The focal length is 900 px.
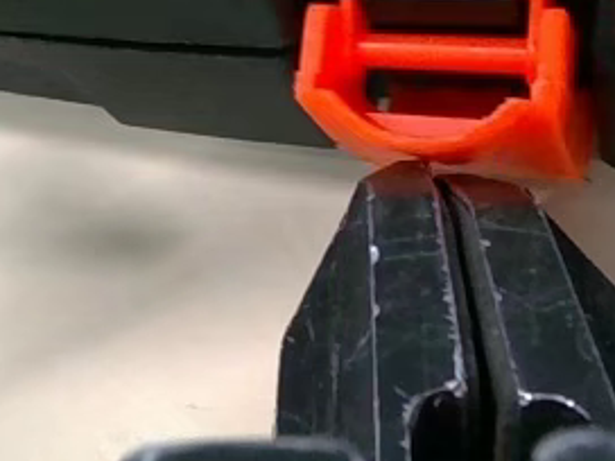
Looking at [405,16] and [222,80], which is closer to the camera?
[405,16]

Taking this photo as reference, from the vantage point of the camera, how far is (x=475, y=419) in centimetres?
6.2

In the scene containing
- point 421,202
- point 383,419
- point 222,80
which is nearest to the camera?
point 383,419

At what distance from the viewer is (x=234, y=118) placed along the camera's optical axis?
11.6 centimetres

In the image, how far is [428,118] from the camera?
0.086 m

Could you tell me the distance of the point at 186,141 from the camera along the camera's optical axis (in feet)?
0.421

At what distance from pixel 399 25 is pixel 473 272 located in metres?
0.027

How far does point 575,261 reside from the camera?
0.076m

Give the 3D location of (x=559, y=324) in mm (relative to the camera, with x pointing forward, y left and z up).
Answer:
(65, -18, -7)

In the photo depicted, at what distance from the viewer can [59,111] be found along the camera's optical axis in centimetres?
13.8

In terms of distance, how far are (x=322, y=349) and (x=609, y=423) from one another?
0.022 m

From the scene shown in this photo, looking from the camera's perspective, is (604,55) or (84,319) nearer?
(604,55)

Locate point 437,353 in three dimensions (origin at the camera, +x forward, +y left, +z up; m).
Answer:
(0.063, -0.009, -0.009)

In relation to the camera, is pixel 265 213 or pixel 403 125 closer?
pixel 403 125

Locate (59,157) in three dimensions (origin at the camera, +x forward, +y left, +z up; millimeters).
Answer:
(132, 35, 11)

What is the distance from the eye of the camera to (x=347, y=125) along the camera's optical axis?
0.284ft

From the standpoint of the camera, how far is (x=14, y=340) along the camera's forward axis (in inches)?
4.62

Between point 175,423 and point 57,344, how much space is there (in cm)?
2.0

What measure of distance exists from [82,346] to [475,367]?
64mm

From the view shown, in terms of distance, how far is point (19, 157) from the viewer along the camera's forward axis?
0.441ft

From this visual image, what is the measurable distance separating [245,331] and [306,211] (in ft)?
0.058

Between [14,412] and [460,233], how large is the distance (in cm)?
6.1

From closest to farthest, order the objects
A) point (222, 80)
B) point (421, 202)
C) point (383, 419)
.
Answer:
point (383, 419) → point (421, 202) → point (222, 80)
